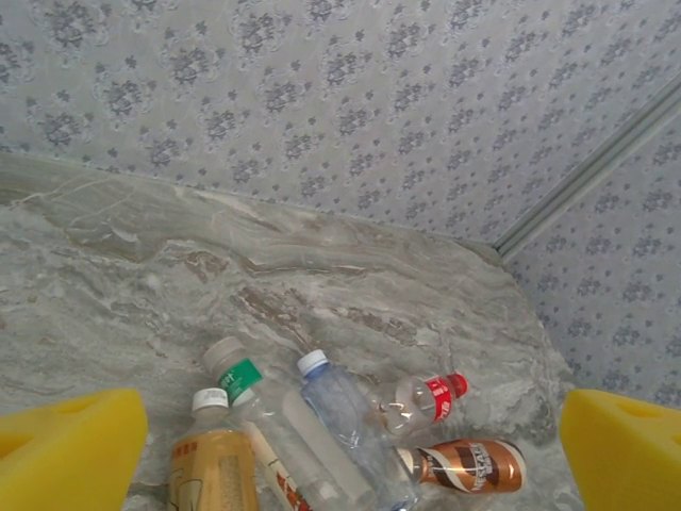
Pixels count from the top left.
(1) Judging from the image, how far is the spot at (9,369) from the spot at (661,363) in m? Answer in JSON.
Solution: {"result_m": 0.931}
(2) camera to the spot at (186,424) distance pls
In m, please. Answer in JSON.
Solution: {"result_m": 0.385}
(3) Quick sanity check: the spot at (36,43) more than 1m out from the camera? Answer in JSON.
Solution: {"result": false}
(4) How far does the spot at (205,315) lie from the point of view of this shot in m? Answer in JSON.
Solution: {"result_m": 0.469}
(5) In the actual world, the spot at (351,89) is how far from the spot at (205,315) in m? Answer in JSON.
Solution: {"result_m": 0.350}
